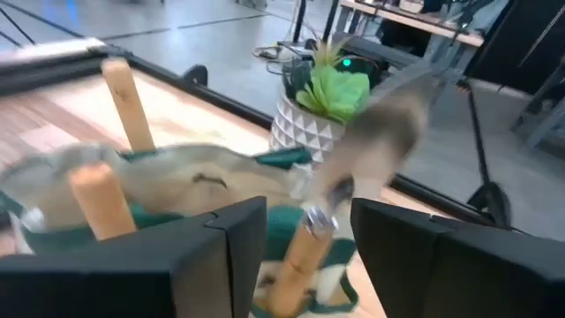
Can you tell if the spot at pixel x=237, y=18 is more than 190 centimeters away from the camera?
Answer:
yep
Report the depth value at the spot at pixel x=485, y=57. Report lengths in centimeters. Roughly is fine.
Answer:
376 centimeters
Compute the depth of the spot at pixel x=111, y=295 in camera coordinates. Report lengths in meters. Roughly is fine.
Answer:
0.04 meters
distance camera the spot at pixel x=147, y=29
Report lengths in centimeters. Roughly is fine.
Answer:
328 centimeters
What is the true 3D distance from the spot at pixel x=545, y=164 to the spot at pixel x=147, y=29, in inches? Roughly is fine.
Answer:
170 inches
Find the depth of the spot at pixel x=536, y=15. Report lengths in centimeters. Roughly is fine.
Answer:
337 centimeters
